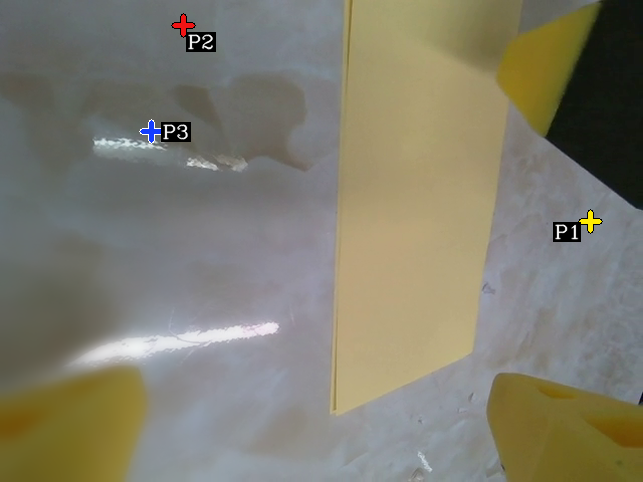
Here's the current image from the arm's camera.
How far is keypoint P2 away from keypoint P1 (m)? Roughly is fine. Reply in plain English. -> Best guess: 0.28m.
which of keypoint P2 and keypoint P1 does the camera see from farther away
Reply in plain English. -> Keypoint P1 is deeper.
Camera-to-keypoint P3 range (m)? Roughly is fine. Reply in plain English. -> Close to 0.10m.
